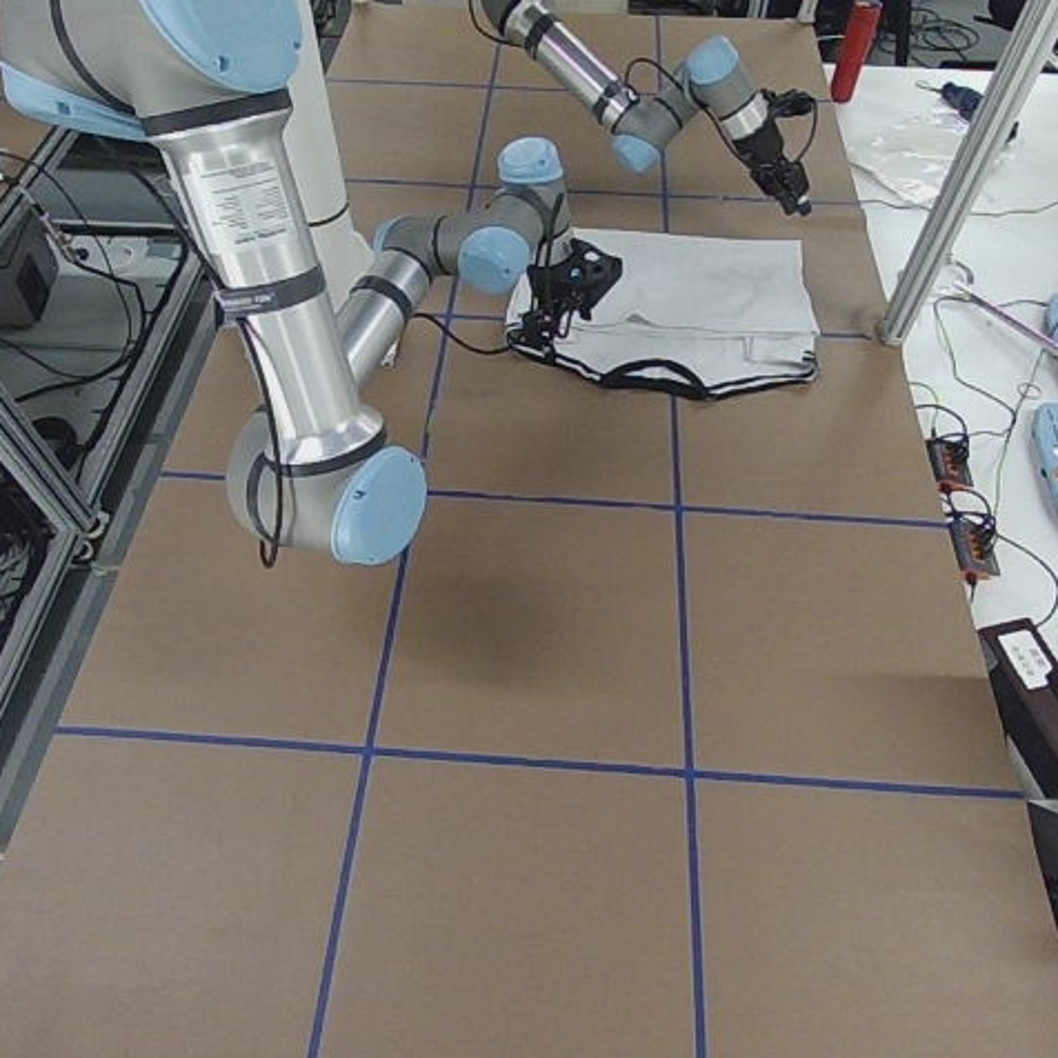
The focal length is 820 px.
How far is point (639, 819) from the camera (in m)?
0.974
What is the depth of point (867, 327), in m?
1.453
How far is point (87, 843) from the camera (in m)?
0.957
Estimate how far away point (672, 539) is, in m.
1.203
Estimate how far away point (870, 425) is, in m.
1.334
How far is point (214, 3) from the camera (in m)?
0.559
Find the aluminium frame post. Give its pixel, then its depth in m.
(1036, 36), 1.014 m
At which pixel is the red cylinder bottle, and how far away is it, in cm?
(861, 32), 197.0 cm
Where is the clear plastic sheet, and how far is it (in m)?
(914, 150), 1.970 m
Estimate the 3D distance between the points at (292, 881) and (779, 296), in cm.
122.2
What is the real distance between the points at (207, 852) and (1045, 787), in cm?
106.8
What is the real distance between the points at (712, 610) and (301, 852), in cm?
61.0
